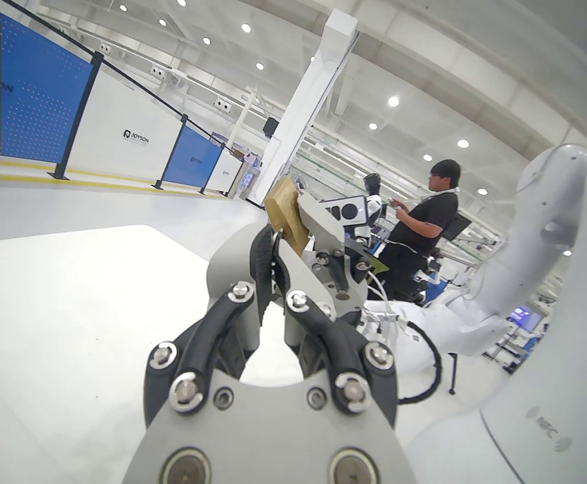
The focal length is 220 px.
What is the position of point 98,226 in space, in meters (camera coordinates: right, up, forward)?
(-1.356, 0.137, 1.608)

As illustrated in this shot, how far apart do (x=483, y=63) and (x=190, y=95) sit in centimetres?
607.8

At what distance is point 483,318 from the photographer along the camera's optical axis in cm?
35.6

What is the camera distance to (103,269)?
0.411 meters

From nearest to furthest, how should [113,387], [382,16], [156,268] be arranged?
1. [113,387]
2. [156,268]
3. [382,16]

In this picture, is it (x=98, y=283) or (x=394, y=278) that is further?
(x=394, y=278)

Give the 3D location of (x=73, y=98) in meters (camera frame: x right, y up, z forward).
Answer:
(-1.731, 1.239, 1.695)

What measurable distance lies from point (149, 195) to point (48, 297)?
2808mm

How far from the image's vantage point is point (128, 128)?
236.2cm

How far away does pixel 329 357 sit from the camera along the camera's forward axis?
7.3 cm

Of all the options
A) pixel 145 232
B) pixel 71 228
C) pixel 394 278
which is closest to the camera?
pixel 145 232

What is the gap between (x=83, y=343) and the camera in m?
0.274

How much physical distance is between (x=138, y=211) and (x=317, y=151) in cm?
525.2

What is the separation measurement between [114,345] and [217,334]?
32.0 cm

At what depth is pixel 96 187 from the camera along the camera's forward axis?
2.089m

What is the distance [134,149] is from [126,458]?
3.211m

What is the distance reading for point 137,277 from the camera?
444 millimetres

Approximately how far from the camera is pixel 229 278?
9.9cm

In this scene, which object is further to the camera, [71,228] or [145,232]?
[71,228]

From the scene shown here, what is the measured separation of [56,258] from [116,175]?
9.342ft

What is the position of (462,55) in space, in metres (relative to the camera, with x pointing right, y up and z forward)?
(2.367, 2.421, 2.518)

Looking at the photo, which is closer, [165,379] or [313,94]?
[165,379]

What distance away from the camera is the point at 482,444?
0.171m
